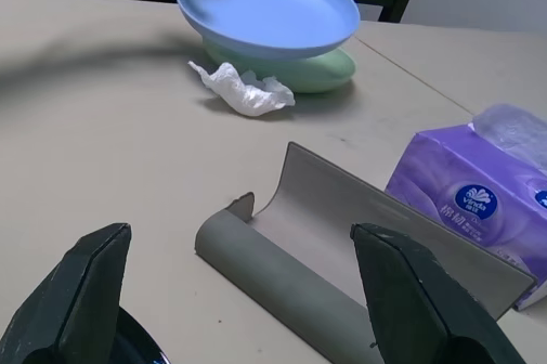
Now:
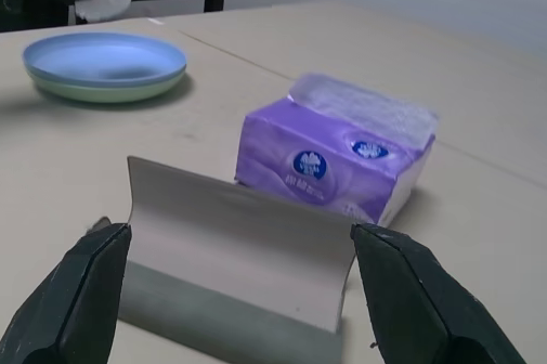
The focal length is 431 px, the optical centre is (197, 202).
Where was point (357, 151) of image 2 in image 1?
[541, 201]
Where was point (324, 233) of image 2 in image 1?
[476, 275]
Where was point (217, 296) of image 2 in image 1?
[346, 299]
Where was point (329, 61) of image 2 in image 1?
[517, 99]
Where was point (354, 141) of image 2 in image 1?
[540, 189]
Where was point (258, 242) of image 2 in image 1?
hidden
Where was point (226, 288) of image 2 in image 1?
[351, 297]
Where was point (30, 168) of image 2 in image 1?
[188, 132]
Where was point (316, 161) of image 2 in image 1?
[485, 199]
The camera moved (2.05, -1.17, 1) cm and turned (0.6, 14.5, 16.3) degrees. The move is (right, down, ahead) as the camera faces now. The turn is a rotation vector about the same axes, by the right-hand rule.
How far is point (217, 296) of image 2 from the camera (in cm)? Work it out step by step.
In image 1: (346, 299)
Lens distortion: small
With the camera's turn undone = (346, 299) rotated by (-0.6, -14.5, -16.3) degrees = (253, 270)
Parallax in x = 253 - 217 = 36 px
Pixels from centre = 253 - 197 = 56 px
Depth = (focal length * move right - pixels from centre * move ahead) / parallax = (431 * 2.05 - 56 * 1) / 36 = (883.55 - 56) / 36 = 827.55 / 36 = 23.0 cm
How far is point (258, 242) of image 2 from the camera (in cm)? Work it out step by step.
In image 1: hidden, so can't triangulate
Depth: about 28.3 cm
